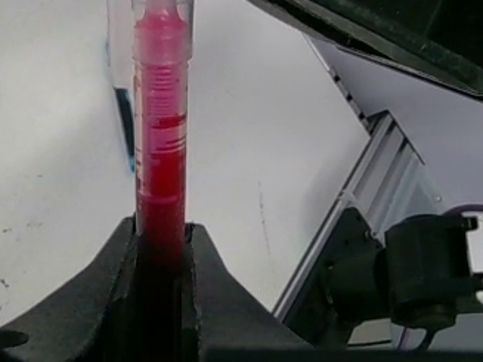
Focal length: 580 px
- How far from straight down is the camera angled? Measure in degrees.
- 49 deg
